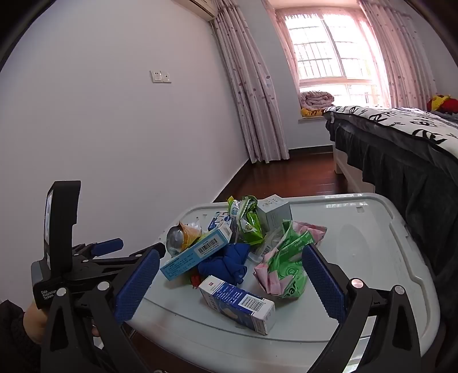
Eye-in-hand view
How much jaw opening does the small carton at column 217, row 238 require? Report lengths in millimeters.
31 mm
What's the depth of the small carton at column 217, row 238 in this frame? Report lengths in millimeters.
281 mm
